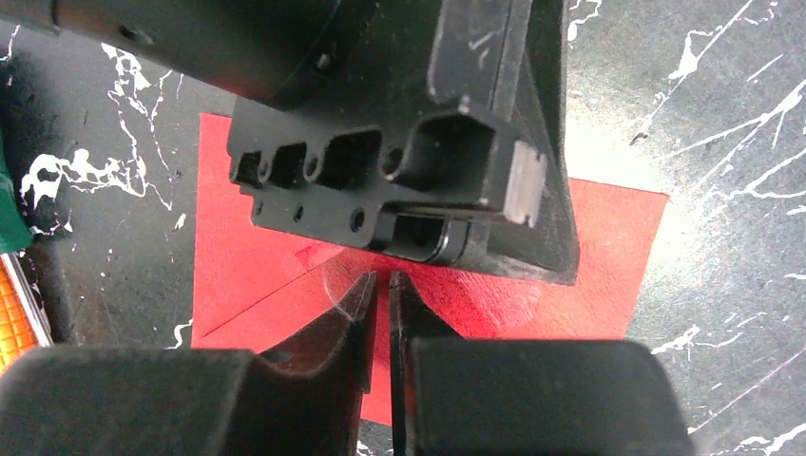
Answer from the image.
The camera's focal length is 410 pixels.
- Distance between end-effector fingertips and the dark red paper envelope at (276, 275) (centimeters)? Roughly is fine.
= 4
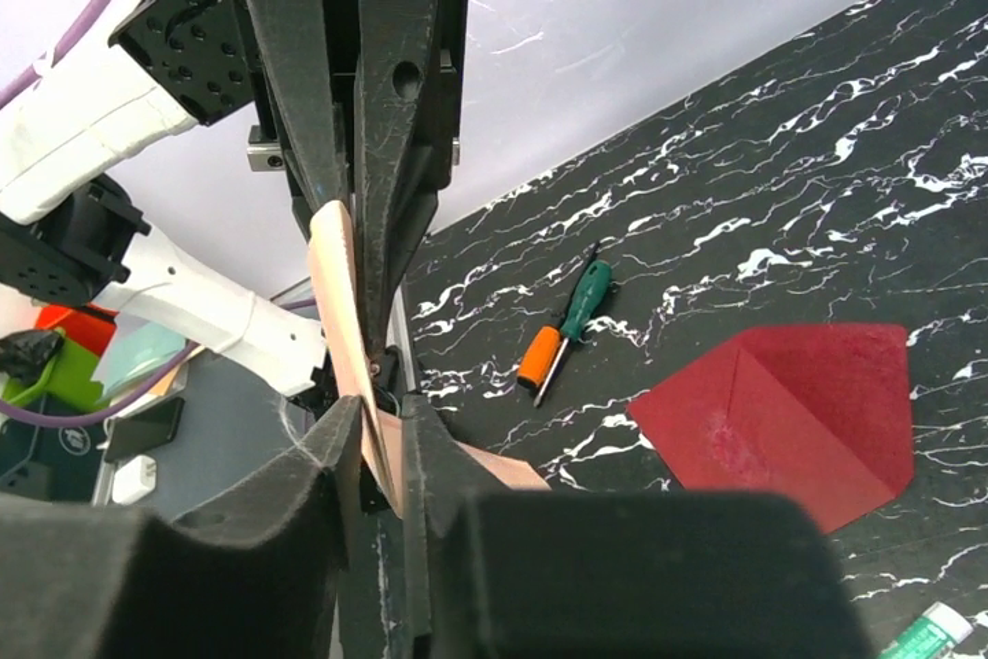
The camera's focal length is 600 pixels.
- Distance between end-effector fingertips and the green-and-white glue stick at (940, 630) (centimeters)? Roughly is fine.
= 40
